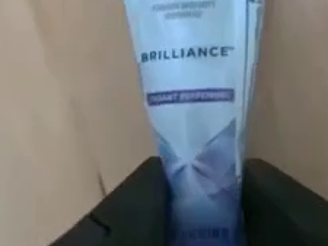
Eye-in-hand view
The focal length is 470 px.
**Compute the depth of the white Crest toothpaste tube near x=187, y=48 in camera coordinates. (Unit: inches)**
About 3.6 inches from the camera.

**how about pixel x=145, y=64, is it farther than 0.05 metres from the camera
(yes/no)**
yes

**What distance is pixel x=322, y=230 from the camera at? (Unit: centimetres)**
Pixel x=322, y=230 sits about 7.1 centimetres away.

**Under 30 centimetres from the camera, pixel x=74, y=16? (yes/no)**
yes

